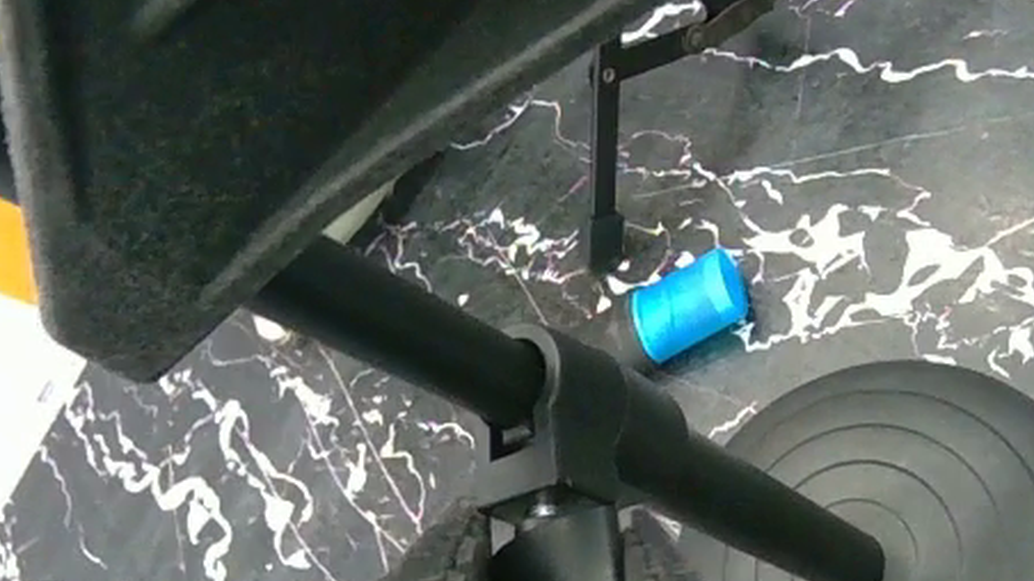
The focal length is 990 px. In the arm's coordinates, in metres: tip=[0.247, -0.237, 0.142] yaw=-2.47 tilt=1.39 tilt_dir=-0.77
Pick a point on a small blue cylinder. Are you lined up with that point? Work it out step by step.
Small blue cylinder: at (692, 305)
Where the gripper would land if lowered vertically: (554, 522)
Error right in the picture: about -0.034 m, ignoring height (the point only appears right of the landing spot because of the viewpoint)
Error up in the picture: about 0.111 m
Picture right, in the arm's axes = (cos(yaw), sin(yaw)) = (cos(-2.47), sin(-2.47)) = (-0.783, -0.622)
Picture up, in the arm's axes = (-sin(yaw), cos(yaw)) = (0.622, -0.783)
Move = error right * picture right + error up * picture up = -0.034 * (-0.783, -0.622) + 0.111 * (0.622, -0.783) = (0.096, -0.066) m
New position = tip + move = (0.247, -0.237) + (0.096, -0.066) = (0.343, -0.303) m
Length of the move = sqrt(0.096^2 + (-0.066)^2) = 0.116 m
Lined up (within 0.02 m)? 0.116 >= 0.02, so no
